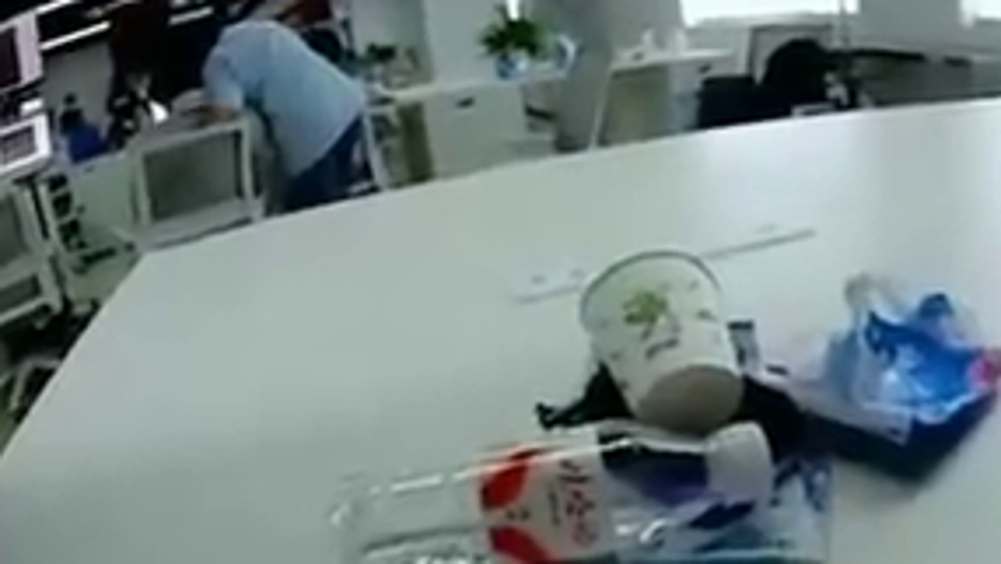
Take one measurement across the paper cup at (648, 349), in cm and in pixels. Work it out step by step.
Actual span ~ 6.1 cm
Opposite edges: (603, 361), (725, 330)
Span in the image = sqrt((725 - 603)**2 + (361 - 330)**2) = 126 px
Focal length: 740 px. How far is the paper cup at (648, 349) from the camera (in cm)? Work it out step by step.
Depth = focal length * actual span / span in the image = 740 * 6.1 / 126 = 35.8 cm
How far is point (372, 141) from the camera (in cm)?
310.2
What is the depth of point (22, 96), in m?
2.622
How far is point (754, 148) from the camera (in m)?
1.073
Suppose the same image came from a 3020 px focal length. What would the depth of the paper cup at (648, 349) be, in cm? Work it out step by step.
Depth = focal length * actual span / span in the image = 3020 * 6.1 / 126 = 146.2 cm
